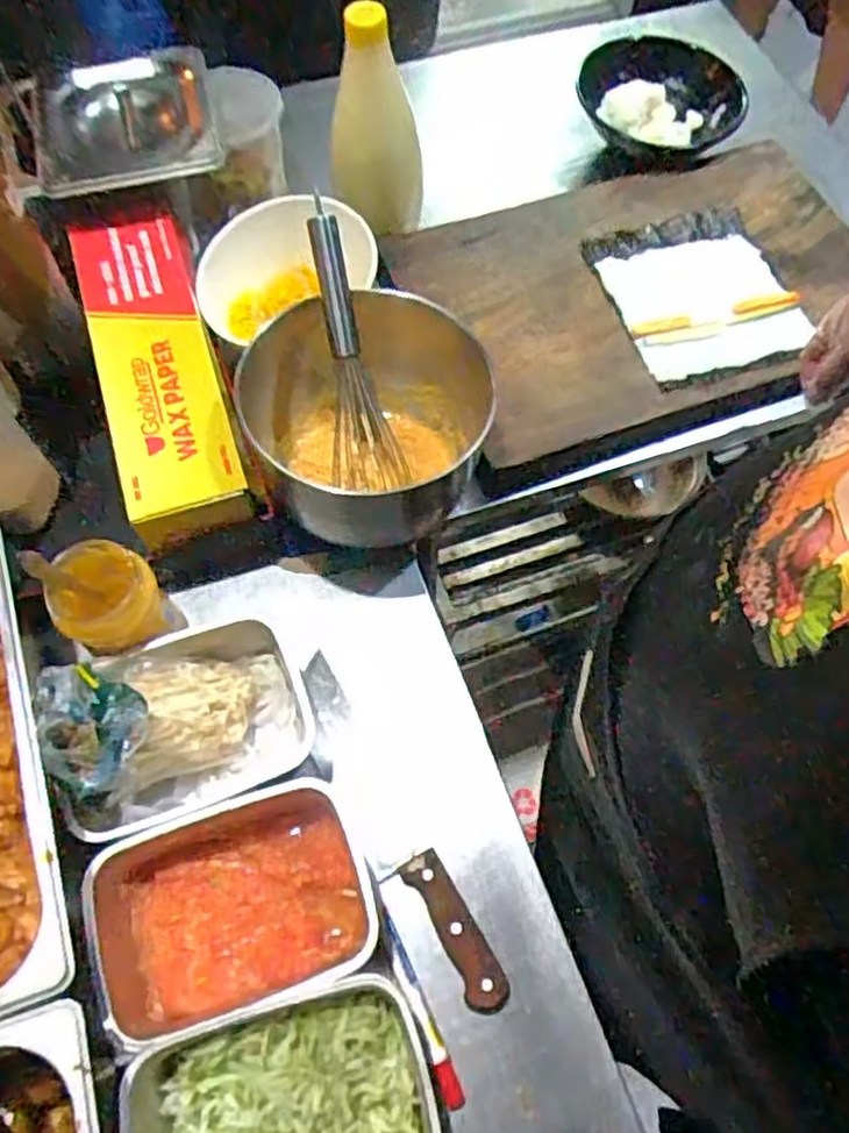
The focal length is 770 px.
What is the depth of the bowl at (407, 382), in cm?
70.0
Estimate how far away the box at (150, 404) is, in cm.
69.4
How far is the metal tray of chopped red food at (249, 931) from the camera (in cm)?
55.2
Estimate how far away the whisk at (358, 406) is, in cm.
70.3
